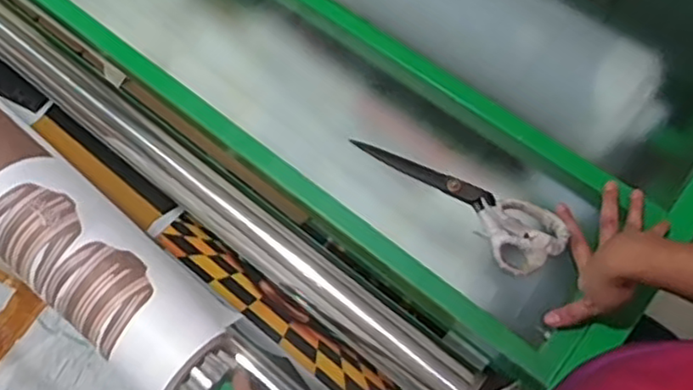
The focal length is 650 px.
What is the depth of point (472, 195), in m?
0.83
